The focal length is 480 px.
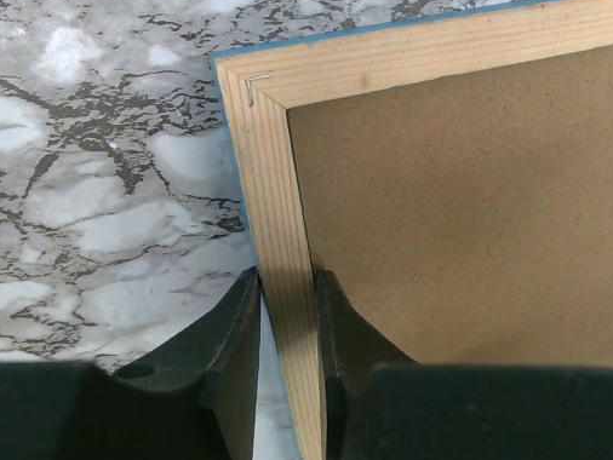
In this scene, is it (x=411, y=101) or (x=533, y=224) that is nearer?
(x=411, y=101)

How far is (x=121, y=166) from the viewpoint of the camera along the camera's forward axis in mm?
133

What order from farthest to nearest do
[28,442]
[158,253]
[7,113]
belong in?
[158,253]
[7,113]
[28,442]

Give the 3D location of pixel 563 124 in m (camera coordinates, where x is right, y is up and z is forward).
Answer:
(0.082, 0.034, 0.149)

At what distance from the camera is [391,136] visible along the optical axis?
0.137m

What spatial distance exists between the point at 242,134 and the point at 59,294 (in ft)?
0.246

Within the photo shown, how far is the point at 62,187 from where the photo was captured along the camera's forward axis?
0.131 meters

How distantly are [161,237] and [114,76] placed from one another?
47 mm

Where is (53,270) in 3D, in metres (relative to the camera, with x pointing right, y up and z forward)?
(-0.074, -0.012, 0.140)

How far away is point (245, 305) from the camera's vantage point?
10.9cm

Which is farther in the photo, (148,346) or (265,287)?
(148,346)

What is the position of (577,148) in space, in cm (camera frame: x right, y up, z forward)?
(8.9, 2.7, 15.3)

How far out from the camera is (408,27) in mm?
124

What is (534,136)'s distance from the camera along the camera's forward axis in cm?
14.8

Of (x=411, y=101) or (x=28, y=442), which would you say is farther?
(x=411, y=101)

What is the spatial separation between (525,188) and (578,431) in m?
0.136

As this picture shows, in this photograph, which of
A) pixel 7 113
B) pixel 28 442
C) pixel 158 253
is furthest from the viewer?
pixel 158 253

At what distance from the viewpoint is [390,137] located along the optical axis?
5.40 inches

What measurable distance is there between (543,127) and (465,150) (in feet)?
0.090

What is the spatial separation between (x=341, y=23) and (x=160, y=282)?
3.71 inches

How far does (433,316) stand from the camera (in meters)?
0.167

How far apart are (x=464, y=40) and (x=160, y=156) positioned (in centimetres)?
9.0

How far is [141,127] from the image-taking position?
0.425 ft
